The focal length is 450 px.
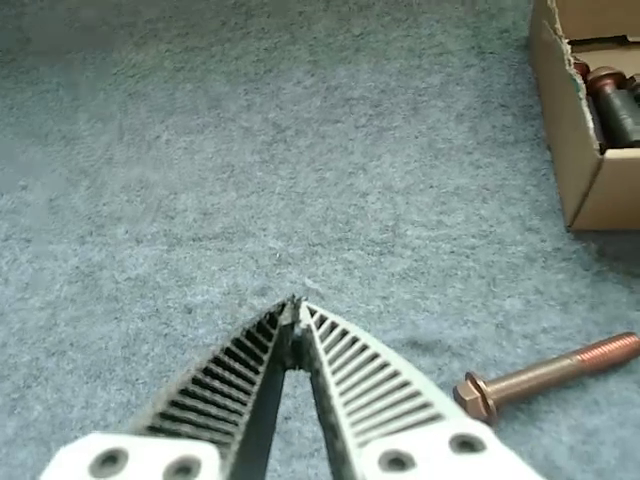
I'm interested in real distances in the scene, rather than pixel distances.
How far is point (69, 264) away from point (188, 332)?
0.093m

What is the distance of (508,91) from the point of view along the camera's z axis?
0.265 meters

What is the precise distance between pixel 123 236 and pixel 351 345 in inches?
7.71

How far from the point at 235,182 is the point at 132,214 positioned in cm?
6.5

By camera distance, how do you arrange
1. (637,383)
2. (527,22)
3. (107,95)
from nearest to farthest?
(637,383), (527,22), (107,95)

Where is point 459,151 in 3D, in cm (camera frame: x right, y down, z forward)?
(7.7, -4.8, 24.8)

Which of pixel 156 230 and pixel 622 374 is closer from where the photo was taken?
pixel 622 374

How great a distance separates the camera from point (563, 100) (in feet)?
0.696

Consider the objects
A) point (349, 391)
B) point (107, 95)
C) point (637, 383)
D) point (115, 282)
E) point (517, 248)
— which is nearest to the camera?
point (349, 391)

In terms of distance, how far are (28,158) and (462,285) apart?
30.2cm

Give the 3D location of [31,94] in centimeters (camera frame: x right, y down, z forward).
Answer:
(-23.0, -11.6, 36.1)

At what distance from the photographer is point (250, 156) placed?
277mm

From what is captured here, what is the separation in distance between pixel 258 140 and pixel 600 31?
0.211 metres

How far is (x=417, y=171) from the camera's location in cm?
24.6

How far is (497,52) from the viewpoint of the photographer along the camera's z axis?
28.5cm

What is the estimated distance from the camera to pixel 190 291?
0.764ft

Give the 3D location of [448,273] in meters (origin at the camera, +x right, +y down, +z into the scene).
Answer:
(0.060, 0.016, 0.211)

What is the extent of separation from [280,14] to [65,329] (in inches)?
10.70

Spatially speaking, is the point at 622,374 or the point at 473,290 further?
the point at 473,290

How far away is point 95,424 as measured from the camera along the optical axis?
20.5 cm

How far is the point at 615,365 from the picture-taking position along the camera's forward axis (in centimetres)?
17.6

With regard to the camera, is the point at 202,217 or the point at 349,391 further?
the point at 202,217

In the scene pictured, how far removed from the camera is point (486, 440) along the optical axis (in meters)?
0.076
